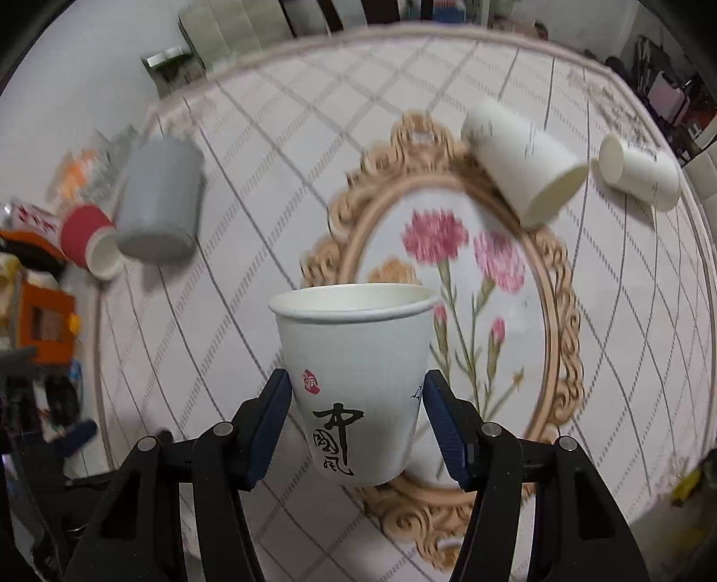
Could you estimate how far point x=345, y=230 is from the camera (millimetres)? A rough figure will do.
213 mm

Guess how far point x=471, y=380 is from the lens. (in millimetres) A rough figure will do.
179 mm

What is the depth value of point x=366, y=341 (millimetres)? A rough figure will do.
85 mm

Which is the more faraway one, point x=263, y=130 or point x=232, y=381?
point x=263, y=130

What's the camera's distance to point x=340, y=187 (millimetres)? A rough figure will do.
220 mm

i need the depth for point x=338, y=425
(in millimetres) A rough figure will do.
96 mm

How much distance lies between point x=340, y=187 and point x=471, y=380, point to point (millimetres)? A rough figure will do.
185 mm

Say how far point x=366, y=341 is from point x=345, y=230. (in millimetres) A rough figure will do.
146 mm

